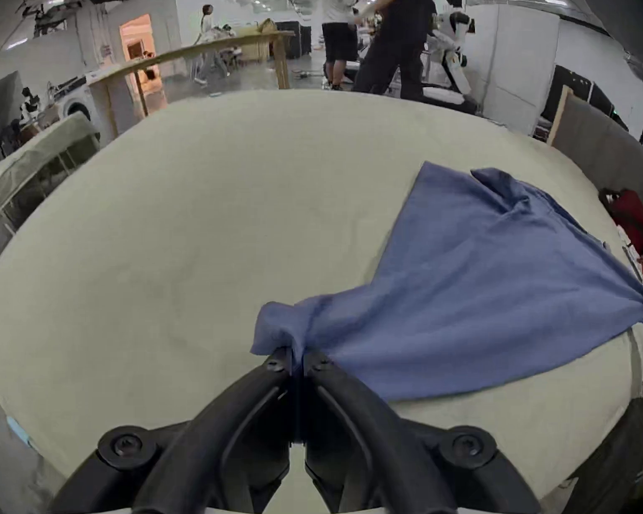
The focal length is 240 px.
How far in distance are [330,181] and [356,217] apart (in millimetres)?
85

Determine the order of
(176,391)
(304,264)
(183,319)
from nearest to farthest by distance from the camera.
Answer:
1. (176,391)
2. (183,319)
3. (304,264)

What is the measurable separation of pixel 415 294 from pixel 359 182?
20.6 centimetres

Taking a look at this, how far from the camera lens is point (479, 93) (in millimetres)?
2380

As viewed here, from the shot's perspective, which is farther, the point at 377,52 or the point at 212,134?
the point at 377,52

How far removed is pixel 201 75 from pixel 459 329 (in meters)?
7.040

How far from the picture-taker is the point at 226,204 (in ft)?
0.967

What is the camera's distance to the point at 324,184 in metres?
0.331

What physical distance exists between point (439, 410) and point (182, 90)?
18.415 ft

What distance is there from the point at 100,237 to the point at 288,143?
0.373 m

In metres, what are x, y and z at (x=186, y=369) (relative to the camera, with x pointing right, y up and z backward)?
(-0.105, -0.093, -0.157)

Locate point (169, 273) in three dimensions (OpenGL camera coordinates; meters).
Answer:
(-0.160, -0.019, -0.217)

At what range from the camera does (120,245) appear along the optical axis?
0.779 feet

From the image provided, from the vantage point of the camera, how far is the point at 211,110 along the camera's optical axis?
0.614 meters

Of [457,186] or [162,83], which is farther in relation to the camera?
[162,83]

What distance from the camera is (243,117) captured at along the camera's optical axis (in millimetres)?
546

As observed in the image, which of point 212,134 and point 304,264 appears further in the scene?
point 212,134

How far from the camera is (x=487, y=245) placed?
0.236 meters

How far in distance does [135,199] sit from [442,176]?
1.642 ft

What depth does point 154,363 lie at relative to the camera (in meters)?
0.154

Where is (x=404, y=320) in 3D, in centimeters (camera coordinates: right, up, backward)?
(6.6, -5.0, -17.9)

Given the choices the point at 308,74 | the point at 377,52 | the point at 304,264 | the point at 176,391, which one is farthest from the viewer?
the point at 308,74

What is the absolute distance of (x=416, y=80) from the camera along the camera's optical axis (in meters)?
1.867
